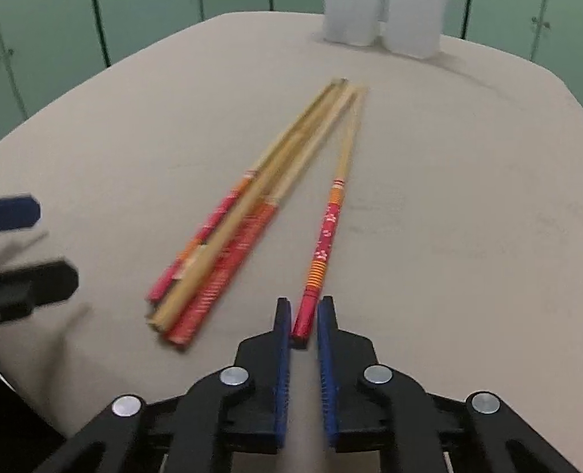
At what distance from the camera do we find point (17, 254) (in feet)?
0.504

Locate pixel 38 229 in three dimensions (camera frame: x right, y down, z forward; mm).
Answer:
(-149, -2, 167)

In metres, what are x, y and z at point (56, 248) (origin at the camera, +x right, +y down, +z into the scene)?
(-0.125, 0.008, 0.156)

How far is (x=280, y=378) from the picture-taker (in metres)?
0.085

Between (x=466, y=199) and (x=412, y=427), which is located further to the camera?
(x=466, y=199)

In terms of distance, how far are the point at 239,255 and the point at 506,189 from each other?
158 millimetres

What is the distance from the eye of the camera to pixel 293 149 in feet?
0.645

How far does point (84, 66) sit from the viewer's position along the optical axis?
3.874 ft

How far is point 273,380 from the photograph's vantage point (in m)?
0.084

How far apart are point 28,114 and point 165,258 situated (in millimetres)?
1518

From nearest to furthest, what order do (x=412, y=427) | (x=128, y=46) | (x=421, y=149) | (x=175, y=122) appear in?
(x=412, y=427) → (x=421, y=149) → (x=175, y=122) → (x=128, y=46)

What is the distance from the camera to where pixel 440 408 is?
0.073 meters

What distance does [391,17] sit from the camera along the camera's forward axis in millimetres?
328

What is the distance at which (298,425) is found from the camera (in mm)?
102

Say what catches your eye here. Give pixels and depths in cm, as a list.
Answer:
- lone red-handled chopstick (332,218): 16.2 cm

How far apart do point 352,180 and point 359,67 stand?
7.32 inches

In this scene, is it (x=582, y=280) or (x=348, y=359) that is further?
(x=582, y=280)

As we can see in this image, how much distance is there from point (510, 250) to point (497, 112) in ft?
0.558
